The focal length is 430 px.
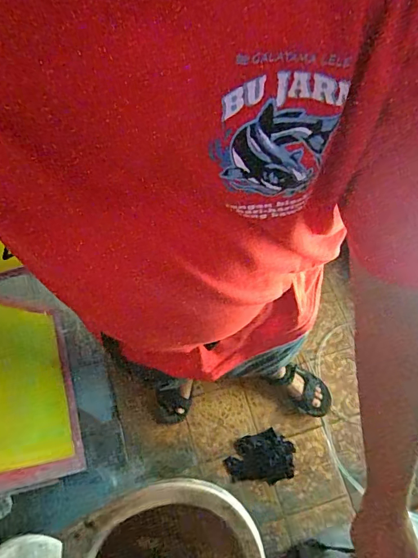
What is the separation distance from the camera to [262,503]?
1207 mm

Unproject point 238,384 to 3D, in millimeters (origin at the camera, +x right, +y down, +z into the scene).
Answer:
(90, 327, 1338)

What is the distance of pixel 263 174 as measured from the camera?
0.238 m

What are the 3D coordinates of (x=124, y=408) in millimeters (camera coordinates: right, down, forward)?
(-258, 397, 1324)

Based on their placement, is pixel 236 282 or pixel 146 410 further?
pixel 146 410

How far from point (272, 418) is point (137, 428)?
0.409 m

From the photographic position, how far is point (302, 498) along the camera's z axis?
1202 millimetres

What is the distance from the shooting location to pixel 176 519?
37.55 inches

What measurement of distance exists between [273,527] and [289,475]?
140mm

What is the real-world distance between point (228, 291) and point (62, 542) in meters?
0.800

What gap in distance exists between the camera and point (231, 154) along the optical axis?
8.99 inches

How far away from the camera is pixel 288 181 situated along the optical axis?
24.4 centimetres

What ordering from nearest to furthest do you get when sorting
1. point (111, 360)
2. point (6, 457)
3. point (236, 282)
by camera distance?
point (236, 282), point (6, 457), point (111, 360)

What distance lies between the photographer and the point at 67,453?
1.218 meters

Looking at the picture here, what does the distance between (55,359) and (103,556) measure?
1.937ft

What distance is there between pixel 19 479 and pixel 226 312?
1.138 meters

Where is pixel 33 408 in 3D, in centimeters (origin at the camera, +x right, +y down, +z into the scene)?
(-48.8, 35.9, 119.9)

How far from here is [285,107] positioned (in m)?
0.207

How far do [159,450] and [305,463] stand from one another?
425 mm

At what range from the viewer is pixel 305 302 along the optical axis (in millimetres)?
570

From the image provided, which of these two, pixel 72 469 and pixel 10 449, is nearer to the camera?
pixel 10 449

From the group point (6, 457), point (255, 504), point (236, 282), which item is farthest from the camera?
point (255, 504)

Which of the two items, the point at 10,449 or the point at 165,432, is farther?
the point at 165,432
